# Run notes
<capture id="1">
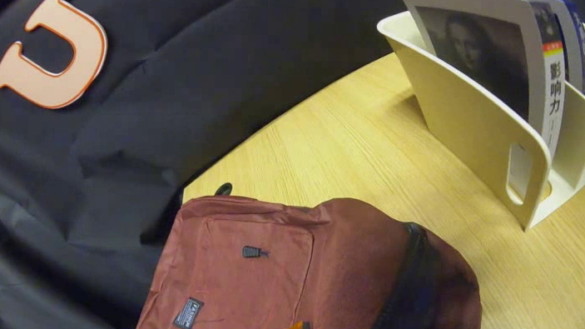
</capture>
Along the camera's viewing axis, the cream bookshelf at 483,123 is 19 cm out.
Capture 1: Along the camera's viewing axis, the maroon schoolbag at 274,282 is 27 cm out.
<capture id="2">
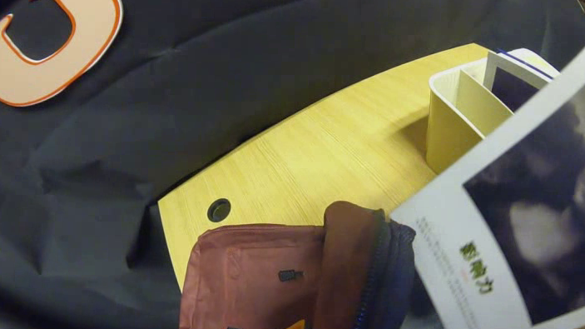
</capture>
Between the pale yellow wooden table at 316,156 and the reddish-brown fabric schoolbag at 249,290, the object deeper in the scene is the pale yellow wooden table.
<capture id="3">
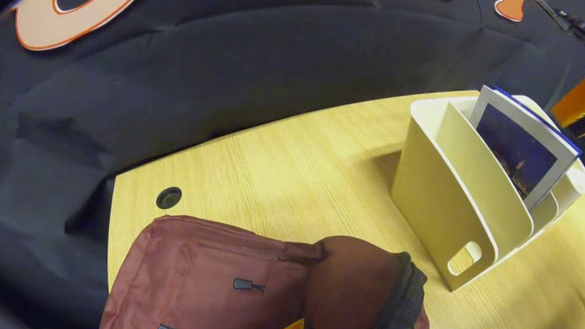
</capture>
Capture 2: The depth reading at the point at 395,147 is 50 cm.
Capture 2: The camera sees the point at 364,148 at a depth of 52 cm.
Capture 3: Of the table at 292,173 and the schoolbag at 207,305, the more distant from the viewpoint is the table.
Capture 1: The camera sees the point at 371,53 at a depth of 55 cm.
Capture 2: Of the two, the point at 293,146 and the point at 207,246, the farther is the point at 293,146.
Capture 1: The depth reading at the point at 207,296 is 28 cm.
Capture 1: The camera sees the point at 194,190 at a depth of 64 cm.
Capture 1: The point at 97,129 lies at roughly 48 cm from the camera.
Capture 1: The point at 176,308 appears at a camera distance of 28 cm.
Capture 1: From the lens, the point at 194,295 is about 28 cm away.
